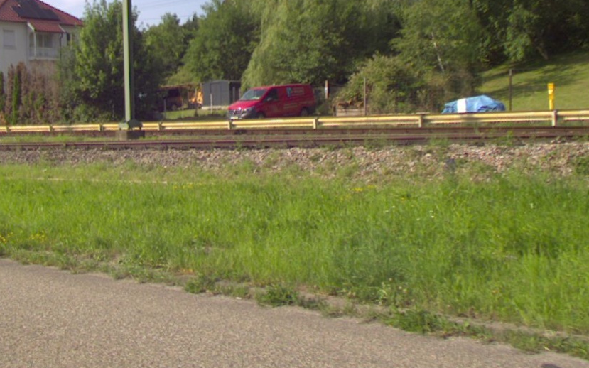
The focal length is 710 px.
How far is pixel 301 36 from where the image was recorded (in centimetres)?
4075

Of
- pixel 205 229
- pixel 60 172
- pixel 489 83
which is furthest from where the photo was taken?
pixel 489 83

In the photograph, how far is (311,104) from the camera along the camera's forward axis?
122 ft

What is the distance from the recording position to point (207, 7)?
189 ft

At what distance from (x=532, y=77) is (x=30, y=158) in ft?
106

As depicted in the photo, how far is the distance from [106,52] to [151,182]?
26211 mm

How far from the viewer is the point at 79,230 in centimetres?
889

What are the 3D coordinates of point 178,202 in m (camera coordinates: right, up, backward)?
(-1.70, -0.27, -10.38)

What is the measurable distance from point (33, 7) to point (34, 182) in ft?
168

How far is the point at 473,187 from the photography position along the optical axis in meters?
10.1

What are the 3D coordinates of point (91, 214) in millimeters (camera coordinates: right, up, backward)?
(-2816, -429, -9624)

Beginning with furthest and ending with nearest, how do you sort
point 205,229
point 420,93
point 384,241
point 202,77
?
point 202,77
point 420,93
point 205,229
point 384,241

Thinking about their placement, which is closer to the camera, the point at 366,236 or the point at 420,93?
the point at 366,236

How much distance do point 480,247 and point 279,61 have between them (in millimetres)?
35324

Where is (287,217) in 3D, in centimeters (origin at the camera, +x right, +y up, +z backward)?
(-11, -39, -870)

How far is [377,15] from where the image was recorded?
42.9 metres

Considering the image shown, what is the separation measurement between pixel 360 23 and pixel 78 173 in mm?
27682

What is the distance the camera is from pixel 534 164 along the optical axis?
39.5 feet

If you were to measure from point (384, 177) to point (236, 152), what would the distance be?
4.40 metres

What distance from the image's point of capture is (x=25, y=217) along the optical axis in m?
10.1

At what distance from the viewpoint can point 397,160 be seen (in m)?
13.4

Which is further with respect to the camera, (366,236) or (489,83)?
(489,83)

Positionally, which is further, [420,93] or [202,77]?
[202,77]
